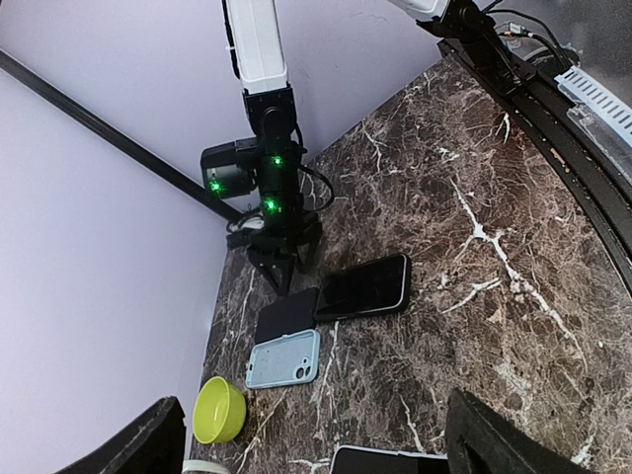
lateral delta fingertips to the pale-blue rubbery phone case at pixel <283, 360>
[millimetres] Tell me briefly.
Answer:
Best guess: 39 mm left.
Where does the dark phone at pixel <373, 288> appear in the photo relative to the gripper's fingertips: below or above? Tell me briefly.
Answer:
The dark phone at pixel <373, 288> appears above the gripper's fingertips in the photo.
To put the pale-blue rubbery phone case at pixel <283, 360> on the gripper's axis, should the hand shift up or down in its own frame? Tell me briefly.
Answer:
Go down.
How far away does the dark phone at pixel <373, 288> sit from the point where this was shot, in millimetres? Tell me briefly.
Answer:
That's 410 mm.
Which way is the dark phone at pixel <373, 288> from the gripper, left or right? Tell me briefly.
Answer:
Right, that's it.
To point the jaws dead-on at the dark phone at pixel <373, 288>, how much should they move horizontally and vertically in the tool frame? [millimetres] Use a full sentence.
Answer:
It's 77 mm right and 137 mm down in the gripper's frame.
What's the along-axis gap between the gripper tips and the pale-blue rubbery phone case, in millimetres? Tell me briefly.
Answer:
299 mm more.
